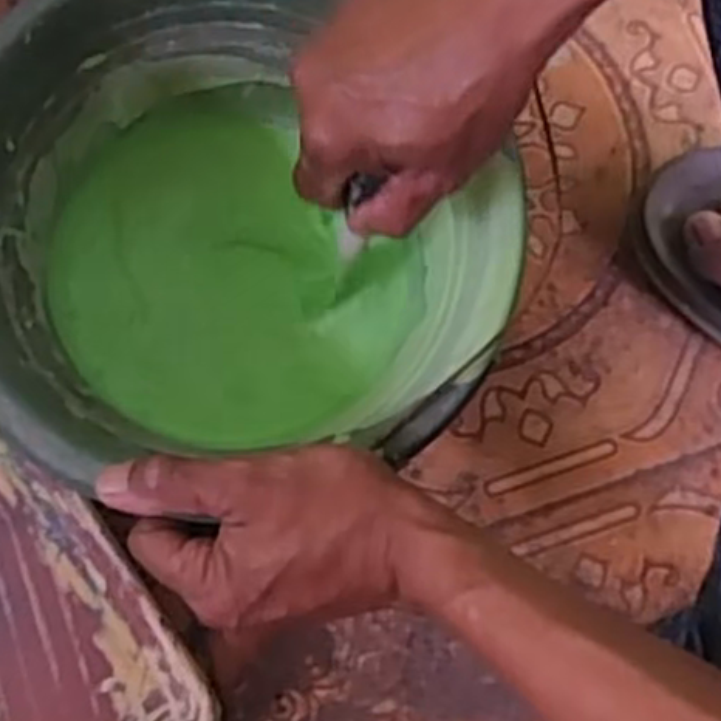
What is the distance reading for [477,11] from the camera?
1.157 ft

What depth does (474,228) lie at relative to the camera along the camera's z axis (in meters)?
0.460

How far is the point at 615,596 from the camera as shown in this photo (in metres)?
0.592

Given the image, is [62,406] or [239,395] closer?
[62,406]

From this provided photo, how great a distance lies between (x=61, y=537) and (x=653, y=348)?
332mm

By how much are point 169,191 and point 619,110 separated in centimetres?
26.9

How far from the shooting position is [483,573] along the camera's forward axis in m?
0.361

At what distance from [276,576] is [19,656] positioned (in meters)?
0.201

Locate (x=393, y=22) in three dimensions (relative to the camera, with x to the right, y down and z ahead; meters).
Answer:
(0.011, -0.118, 0.367)

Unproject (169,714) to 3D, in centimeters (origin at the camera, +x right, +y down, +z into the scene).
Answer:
(-9.1, 16.4, 52.4)

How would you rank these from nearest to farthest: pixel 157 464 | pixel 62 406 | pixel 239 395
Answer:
1. pixel 157 464
2. pixel 62 406
3. pixel 239 395

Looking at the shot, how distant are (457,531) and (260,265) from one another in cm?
25.7

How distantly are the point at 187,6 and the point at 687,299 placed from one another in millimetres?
315

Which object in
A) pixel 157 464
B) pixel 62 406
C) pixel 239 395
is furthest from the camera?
pixel 239 395

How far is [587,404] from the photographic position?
0.607 m

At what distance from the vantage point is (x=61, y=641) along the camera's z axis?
52.7 cm

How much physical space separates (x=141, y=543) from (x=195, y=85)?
0.245 m

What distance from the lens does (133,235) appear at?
0.573 m

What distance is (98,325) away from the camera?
56.0 centimetres

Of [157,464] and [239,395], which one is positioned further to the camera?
[239,395]

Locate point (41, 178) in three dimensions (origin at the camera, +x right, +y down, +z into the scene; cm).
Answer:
(-15.7, -8.9, 51.2)

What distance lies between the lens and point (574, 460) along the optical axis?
602mm
